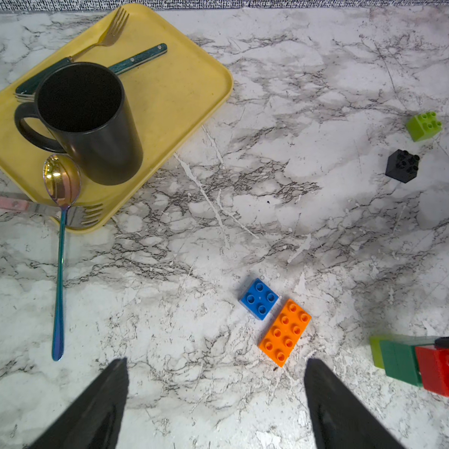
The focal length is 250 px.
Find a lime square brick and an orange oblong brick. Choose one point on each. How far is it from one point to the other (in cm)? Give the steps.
Lime square brick: at (425, 125), depth ≈ 35.4 cm
Orange oblong brick: at (288, 328), depth ≈ 27.7 cm
Offset across the image ≈ 32.3 cm
Depth offset = 35.4 − 27.7 = 7.7 cm
Total distance = √(offset across the image² + depth offset²) = √(32.3² + 7.7²) = 33.2 cm
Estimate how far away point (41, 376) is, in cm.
25.3
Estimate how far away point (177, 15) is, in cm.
39.0
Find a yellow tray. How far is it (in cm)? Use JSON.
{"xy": [178, 88], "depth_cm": 35.2}
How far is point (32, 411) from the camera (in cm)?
24.5
